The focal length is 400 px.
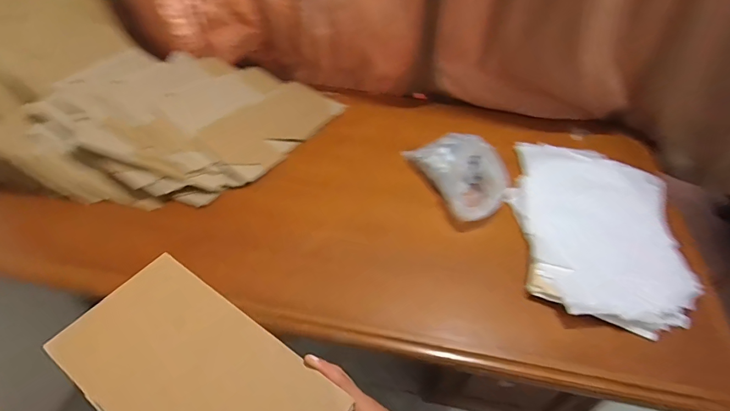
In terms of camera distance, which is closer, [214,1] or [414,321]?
[414,321]

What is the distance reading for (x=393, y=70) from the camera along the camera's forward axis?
114.4 centimetres

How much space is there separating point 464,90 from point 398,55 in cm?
34.3

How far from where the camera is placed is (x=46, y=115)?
0.90 meters

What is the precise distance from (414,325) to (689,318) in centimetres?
50.4

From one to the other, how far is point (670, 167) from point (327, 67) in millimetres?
1128

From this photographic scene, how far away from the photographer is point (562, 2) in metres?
0.92

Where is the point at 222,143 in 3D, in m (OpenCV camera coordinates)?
(-0.353, -0.155, 1.004)

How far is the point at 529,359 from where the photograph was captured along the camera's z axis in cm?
68.8

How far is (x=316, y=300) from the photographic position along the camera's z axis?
77.5 cm

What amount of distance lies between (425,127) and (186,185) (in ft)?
2.02

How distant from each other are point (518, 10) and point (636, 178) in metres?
0.52

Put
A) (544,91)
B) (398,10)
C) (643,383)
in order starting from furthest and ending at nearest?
(544,91)
(398,10)
(643,383)

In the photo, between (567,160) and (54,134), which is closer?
(54,134)

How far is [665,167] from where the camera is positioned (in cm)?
125.5

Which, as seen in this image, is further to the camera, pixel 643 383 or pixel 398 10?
pixel 398 10

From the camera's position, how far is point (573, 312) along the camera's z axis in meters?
0.72

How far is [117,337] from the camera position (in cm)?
40.1

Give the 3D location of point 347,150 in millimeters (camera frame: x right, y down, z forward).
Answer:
(-46, -139, 1030)

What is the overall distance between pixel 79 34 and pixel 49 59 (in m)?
0.12

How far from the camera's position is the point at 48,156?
0.88m

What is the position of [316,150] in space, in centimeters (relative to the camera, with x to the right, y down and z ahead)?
(-12.5, -14.0, 103.6)

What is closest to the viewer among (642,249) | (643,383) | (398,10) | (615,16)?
(643,383)
